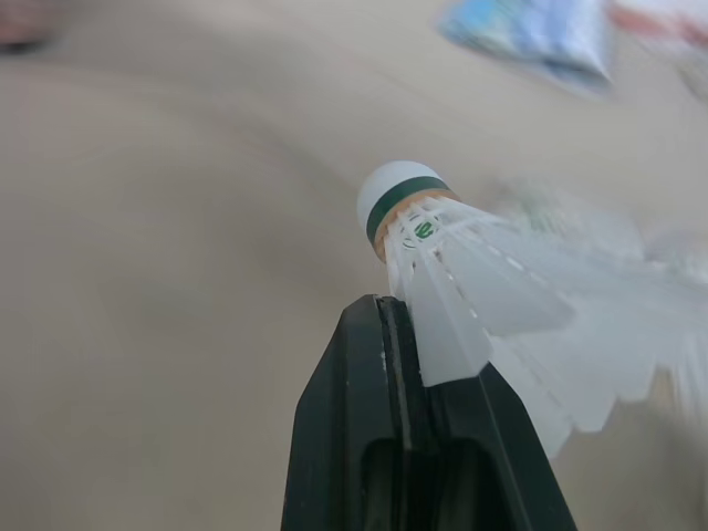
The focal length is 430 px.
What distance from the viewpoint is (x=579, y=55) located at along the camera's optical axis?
308mm

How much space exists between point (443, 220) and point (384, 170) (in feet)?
0.091

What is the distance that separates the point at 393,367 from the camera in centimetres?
6.5

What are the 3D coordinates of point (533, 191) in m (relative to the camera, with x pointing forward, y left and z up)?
(0.212, -0.086, 0.037)

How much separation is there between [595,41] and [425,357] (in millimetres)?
344

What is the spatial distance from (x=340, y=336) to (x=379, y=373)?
10mm

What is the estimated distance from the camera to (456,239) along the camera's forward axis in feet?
0.309

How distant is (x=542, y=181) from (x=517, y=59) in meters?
0.141

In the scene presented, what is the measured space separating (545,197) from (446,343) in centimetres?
16.8

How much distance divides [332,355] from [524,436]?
30 mm

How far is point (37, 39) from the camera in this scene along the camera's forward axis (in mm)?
222

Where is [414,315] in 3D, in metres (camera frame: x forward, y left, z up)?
(0.075, -0.010, -0.008)

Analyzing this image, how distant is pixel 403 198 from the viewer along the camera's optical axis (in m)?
0.108

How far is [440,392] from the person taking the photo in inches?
2.46

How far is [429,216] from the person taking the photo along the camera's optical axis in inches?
3.99

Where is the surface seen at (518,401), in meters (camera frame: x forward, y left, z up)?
(0.062, -0.023, -0.019)

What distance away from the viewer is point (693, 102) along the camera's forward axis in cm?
31.6

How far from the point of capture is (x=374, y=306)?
0.077 meters
